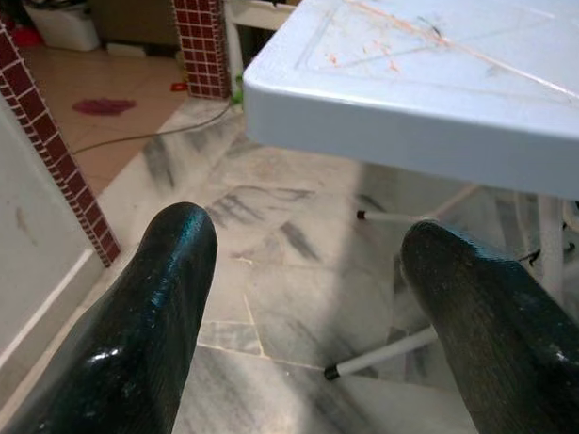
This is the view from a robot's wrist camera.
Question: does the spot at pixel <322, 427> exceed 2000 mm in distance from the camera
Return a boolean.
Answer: false

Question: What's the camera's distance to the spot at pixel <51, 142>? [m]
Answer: Depth: 0.782 m.

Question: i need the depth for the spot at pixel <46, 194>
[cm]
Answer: The depth is 82.2 cm.

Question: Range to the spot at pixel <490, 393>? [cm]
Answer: 6.8 cm.

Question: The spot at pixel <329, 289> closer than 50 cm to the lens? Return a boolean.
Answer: false

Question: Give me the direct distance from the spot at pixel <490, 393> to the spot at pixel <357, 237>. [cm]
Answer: Around 101.5 cm, point to point.

